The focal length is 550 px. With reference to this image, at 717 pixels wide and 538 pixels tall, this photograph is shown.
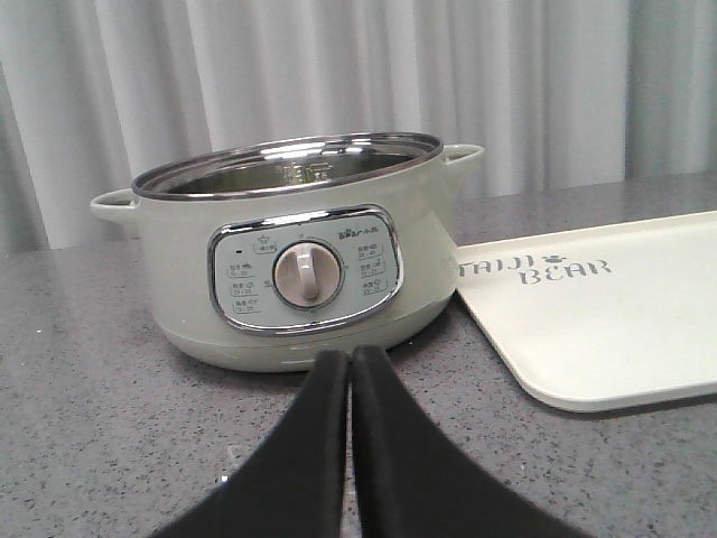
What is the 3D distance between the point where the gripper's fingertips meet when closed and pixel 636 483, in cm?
20.6

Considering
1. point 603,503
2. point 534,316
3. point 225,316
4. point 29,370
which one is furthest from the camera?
point 29,370

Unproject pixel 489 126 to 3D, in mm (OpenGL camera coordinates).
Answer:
(197, 166, -767)

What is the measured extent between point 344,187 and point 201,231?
8.9 cm

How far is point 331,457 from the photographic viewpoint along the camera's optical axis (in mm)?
77

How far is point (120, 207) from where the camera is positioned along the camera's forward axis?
0.393 m

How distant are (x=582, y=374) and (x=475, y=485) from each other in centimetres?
28.5

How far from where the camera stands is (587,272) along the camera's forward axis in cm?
47.3

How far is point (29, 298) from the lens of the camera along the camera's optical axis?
23.85 inches

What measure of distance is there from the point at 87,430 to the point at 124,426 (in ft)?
0.077

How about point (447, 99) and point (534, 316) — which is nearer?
point (534, 316)

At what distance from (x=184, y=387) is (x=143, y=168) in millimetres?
461

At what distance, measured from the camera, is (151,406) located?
1.206 feet

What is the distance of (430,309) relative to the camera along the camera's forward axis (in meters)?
0.386

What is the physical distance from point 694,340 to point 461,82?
0.507 metres

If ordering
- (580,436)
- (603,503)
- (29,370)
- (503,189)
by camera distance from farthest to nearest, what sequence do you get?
(503,189) → (29,370) → (580,436) → (603,503)

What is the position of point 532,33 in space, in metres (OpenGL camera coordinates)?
(0.246, 0.281, -0.736)

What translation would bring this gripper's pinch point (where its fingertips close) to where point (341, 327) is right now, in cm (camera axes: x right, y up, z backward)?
(-0.3, -2.0, -22.1)

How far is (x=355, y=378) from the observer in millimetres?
101

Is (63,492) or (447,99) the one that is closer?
(63,492)

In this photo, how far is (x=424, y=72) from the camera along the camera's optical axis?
0.739 m

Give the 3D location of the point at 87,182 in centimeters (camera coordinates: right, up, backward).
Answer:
(-36.7, 9.3, -80.1)

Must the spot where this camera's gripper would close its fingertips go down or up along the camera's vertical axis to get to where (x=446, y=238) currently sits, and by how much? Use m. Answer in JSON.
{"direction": "up", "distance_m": 0.036}

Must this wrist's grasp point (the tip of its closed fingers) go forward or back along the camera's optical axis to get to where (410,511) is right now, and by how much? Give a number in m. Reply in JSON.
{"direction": "back", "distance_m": 0.058}

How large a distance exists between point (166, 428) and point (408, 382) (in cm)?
15.1

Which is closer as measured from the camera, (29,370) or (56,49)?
(29,370)

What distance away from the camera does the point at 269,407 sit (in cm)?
34.9
